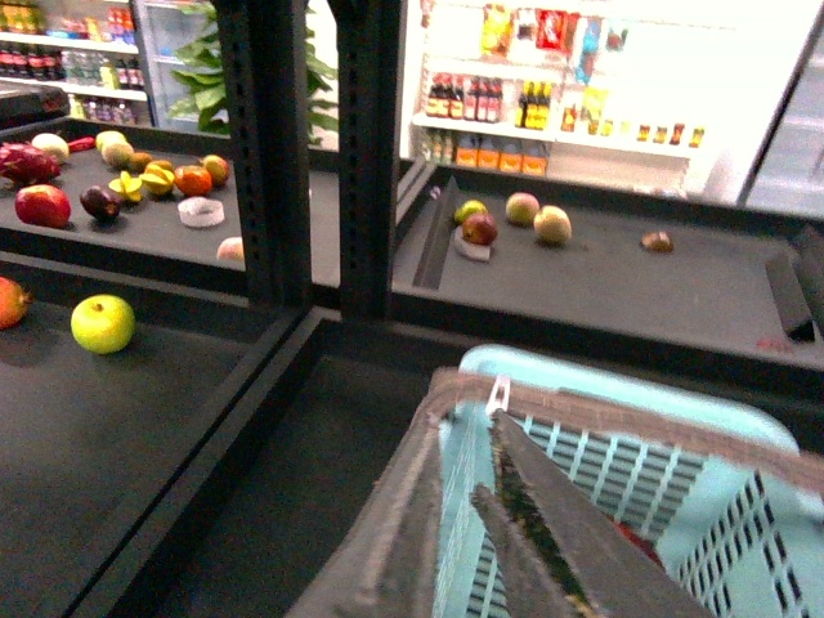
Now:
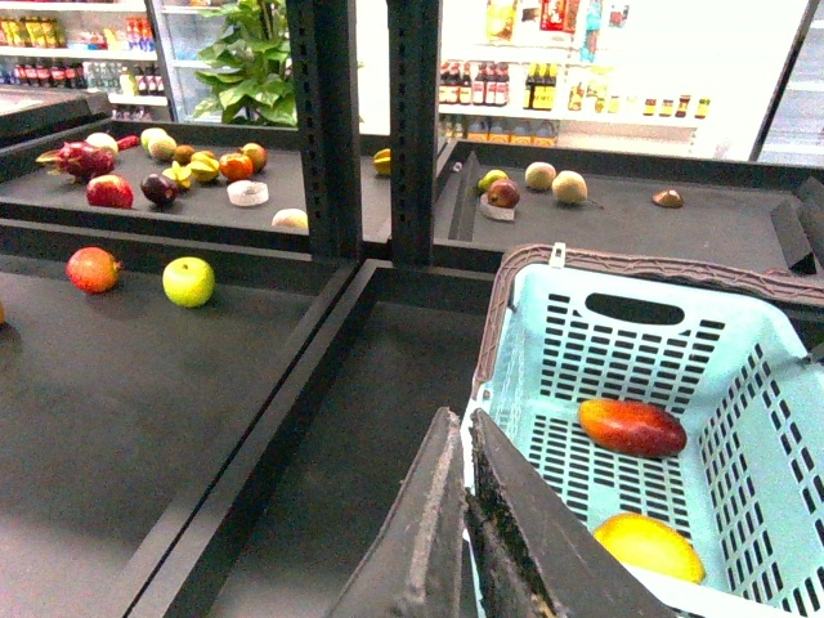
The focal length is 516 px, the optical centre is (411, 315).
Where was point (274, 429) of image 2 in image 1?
[154, 545]
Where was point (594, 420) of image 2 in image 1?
hidden
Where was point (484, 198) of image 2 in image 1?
[459, 233]
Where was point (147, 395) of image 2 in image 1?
[22, 473]
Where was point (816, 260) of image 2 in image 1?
[816, 329]
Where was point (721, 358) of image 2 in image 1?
[711, 481]
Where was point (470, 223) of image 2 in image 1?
[440, 263]
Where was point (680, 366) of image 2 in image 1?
[661, 482]
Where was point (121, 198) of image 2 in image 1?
[54, 212]
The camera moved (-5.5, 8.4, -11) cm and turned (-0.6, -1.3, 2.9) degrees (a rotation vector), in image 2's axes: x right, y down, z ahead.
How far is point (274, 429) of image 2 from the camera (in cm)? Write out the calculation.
In image 1: (154, 545)
Lens distortion: small
With the camera's turn undone = (154, 545) rotated by (0.6, 1.3, -2.9) degrees = (181, 548)
Shift in y = 548 - 429 = 119 px
Pixels from centre = 548 - 315 = 233 px
Depth = (focal length * move down - pixels from centre * move ahead) / shift = (516 * 8.4 - 233 * (-11)) / 119 = (4334.4 - (-2563)) / 119 = 6897.4 / 119 = 58.0 cm
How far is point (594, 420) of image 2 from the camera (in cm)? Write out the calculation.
In image 1: hidden, so can't triangulate
Estimated depth ≈ 60.0 cm
